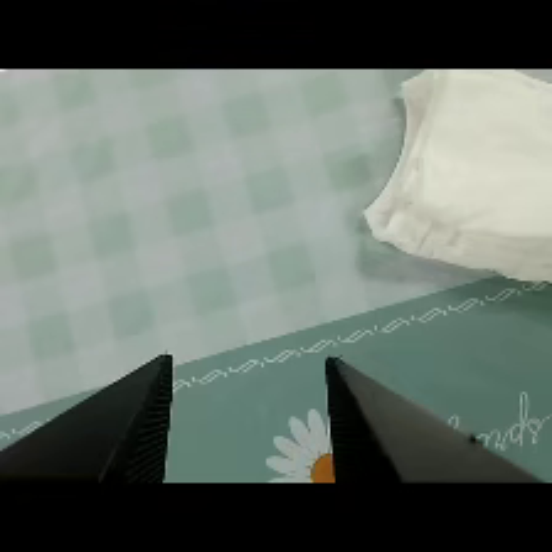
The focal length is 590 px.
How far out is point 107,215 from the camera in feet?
1.859

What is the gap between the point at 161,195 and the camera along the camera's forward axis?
1.856 ft

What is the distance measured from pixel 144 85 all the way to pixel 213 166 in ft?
0.358

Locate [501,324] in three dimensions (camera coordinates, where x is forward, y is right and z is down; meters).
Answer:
(0.532, 0.220, 0.035)

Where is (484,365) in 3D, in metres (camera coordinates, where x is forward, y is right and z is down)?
(0.527, 0.202, 0.072)

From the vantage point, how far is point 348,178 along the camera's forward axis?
0.557 meters

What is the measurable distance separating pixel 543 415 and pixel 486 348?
74mm

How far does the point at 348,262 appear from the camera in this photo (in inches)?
21.54

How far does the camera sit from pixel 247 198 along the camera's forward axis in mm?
560

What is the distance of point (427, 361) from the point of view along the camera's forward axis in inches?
20.88

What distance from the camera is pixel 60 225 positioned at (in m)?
0.569

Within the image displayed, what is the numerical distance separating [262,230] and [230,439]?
0.636ft

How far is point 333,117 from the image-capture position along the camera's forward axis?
1.853 feet

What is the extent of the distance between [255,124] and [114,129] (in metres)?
0.137

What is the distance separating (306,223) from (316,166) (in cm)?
5.6

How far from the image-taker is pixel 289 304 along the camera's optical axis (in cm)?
54.5

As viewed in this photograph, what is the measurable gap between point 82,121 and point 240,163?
16.2 cm

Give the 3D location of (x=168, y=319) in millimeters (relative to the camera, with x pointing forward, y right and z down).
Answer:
(550, -82, 31)
